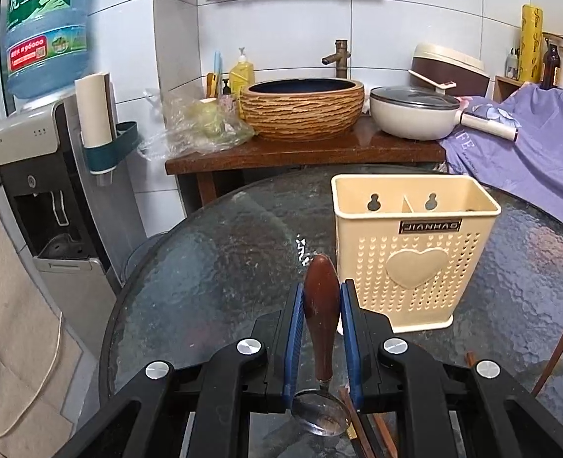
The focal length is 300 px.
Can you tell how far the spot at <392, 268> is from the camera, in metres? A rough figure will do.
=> around 0.24 metres
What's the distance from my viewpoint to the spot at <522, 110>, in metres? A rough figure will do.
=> around 0.78 metres
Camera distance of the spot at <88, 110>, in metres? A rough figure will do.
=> around 0.55 metres
